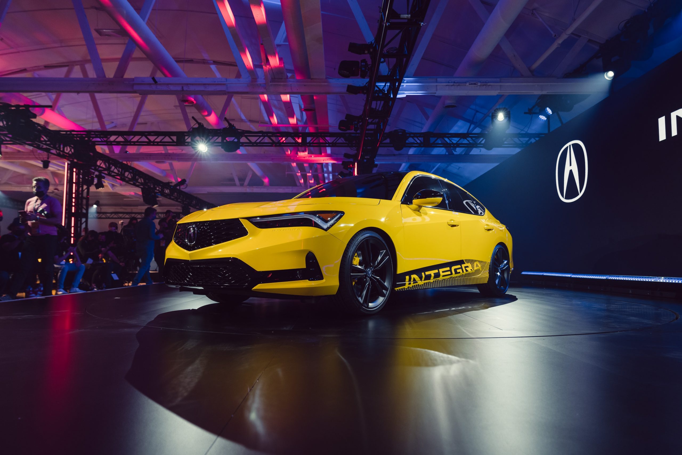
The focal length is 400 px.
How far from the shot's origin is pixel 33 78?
10.2 meters

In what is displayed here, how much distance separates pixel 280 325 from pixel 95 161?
16.4 metres

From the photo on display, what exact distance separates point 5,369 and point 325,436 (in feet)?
5.48

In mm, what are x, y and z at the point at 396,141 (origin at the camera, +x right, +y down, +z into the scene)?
(2039, -3125, 14766)

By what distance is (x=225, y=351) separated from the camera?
222 centimetres

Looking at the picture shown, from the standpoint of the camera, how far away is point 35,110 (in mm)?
14352

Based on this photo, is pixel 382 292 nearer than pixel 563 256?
Yes

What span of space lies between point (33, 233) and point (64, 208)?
1290cm

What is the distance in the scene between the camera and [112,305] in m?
4.54

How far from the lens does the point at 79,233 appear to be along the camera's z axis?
16250 millimetres

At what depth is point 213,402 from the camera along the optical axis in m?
1.46

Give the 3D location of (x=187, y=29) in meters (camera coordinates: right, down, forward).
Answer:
(-4.37, -5.62, 11.51)

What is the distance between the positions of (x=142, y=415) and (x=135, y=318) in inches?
96.3

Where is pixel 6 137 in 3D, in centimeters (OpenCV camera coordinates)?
(-1199, -321, 1448)

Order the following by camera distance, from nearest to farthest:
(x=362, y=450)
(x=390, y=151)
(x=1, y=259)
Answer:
(x=362, y=450), (x=1, y=259), (x=390, y=151)

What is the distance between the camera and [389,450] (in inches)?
43.6

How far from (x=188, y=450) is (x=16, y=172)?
112 ft

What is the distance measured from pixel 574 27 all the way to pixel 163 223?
34.7ft

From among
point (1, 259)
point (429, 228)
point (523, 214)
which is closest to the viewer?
point (429, 228)

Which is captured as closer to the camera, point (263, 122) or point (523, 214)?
point (523, 214)

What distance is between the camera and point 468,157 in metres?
17.9

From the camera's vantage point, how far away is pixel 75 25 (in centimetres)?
1100

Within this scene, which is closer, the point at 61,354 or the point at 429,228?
the point at 61,354
